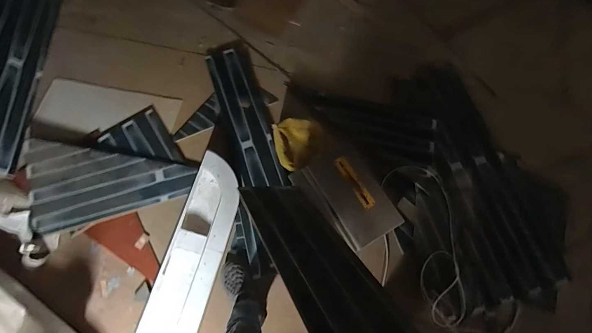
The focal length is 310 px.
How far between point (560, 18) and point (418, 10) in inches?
26.33

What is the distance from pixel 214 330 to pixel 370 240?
750mm

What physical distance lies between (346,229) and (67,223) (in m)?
1.28

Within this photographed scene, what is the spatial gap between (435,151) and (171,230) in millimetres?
1290

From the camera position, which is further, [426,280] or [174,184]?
[174,184]

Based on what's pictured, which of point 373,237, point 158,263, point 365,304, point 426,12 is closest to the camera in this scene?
point 365,304

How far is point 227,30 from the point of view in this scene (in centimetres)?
174.6

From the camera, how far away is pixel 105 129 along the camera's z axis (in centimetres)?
158.8

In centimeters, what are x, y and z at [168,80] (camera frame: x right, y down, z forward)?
(-68.8, -46.5, 163.9)

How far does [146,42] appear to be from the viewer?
5.411 feet

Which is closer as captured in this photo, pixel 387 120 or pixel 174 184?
pixel 174 184

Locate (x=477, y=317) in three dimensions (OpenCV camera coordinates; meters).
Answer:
(0.723, 0.601, 1.241)

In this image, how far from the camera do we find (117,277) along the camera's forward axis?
1.35 meters

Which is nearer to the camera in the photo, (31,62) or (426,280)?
(426,280)

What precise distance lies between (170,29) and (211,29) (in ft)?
0.73

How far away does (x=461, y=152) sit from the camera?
1.50 metres

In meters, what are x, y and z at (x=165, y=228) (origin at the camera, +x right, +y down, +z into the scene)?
(-0.606, 0.286, 1.420)

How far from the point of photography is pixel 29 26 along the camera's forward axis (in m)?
1.64

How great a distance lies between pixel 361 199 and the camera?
1.20 metres

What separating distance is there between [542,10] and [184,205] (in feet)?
6.58

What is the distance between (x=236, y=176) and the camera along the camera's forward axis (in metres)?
1.41

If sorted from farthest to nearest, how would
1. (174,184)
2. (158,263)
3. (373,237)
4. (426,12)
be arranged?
1. (426,12)
2. (174,184)
3. (158,263)
4. (373,237)

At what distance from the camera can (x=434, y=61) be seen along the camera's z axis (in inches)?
65.50
